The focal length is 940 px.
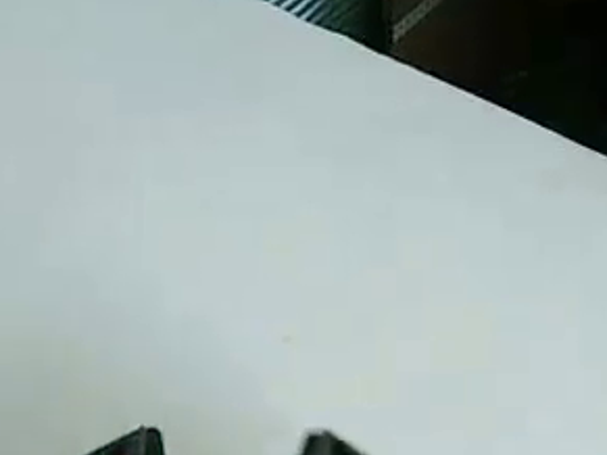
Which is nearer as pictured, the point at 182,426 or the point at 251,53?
the point at 182,426

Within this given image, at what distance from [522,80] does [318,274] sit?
0.882 metres

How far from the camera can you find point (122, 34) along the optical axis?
0.551 m

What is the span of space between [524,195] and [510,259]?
4.1cm

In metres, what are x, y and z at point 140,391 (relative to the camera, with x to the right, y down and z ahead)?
(-0.071, 0.072, 0.403)

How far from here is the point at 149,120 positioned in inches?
20.00

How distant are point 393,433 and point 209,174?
0.554ft

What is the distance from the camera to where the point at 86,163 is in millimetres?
487

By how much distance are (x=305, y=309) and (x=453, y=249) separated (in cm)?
7.9

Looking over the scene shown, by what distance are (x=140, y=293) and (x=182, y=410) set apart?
6.6 cm

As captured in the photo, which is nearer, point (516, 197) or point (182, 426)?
point (182, 426)

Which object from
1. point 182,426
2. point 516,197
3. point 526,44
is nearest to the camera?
point 182,426

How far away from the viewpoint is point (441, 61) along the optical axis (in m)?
1.140

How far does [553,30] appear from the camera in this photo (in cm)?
128.8

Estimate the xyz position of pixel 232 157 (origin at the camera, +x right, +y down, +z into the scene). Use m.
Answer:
(-0.037, -0.036, 0.492)

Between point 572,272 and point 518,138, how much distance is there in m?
0.086

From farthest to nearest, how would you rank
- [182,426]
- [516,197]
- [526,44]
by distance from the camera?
[526,44] → [516,197] → [182,426]

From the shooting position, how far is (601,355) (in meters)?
0.422

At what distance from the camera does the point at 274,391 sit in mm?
406

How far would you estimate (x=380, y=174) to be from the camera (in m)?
0.487

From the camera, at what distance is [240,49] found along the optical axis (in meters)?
0.543

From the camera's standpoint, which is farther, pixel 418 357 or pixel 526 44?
pixel 526 44

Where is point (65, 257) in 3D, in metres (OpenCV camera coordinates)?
(-0.115, 0.014, 0.448)
